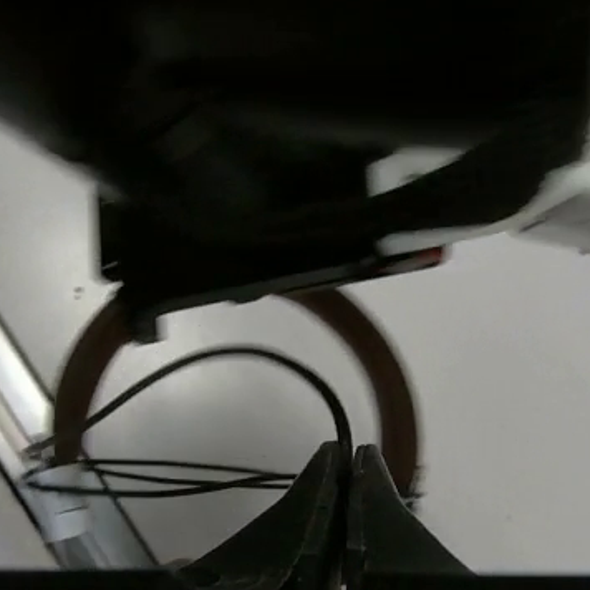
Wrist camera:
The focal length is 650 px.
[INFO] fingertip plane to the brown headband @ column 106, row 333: 8.4 cm
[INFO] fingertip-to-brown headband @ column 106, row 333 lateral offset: left 9.4 cm
